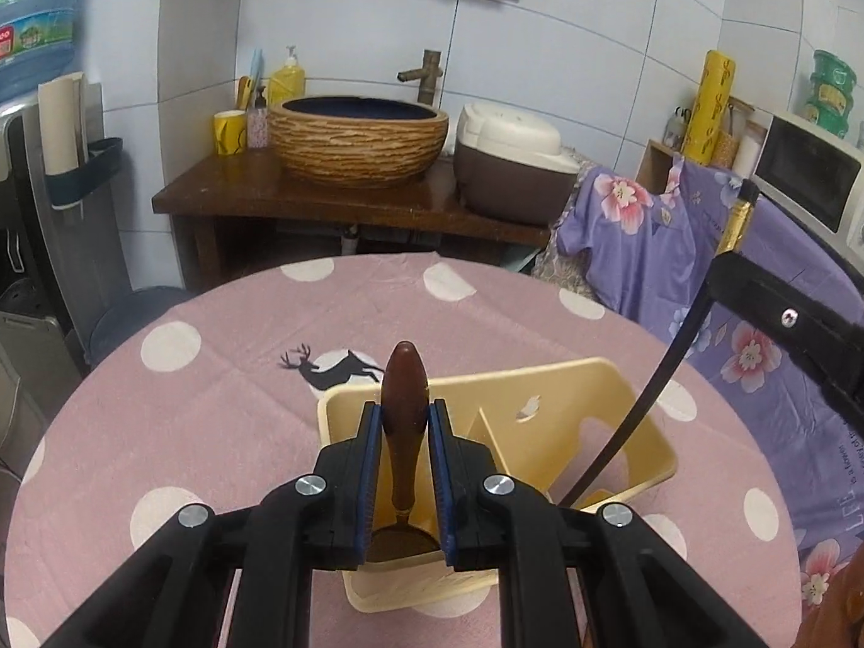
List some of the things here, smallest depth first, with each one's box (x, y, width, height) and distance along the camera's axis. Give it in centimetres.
- yellow plastic storage box: [318, 358, 359, 254]; 18.3 cm
- white and brown rice cooker: [453, 102, 126, 124]; 58.6 cm
- brown textured basin: [268, 96, 181, 91]; 62.0 cm
- yellow cup: [213, 110, 34, 46]; 80.3 cm
- yellow soap bottle: [266, 46, 39, 60]; 83.6 cm

